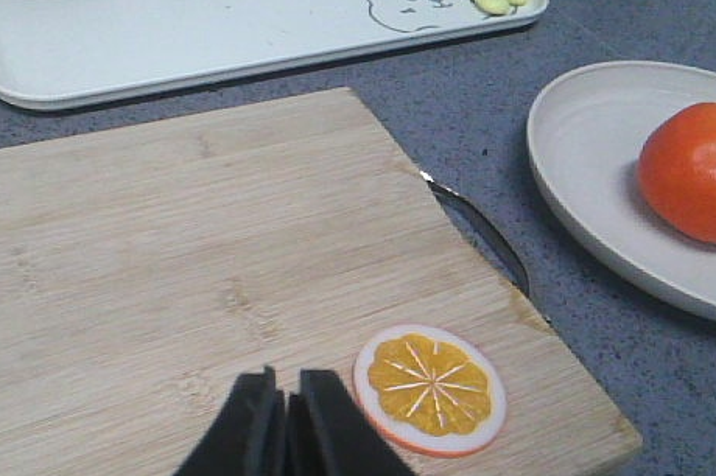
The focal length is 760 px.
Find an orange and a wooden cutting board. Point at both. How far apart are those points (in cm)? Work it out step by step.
Orange: pixel (428, 389), depth ~ 29.1 cm
Wooden cutting board: pixel (24, 325), depth ~ 29.6 cm
Offset across the image ~ 15.7 cm
Depth offset = 29.6 - 29.1 = 0.5 cm
Straight-line distance = sqrt(offset across the image**2 + depth offset**2) = sqrt(15.7**2 + 0.5**2) = 15.7 cm
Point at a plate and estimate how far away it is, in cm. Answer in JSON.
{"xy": [590, 123], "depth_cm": 44.3}
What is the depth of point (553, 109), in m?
0.428
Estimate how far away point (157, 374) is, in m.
0.289
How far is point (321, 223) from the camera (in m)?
0.350
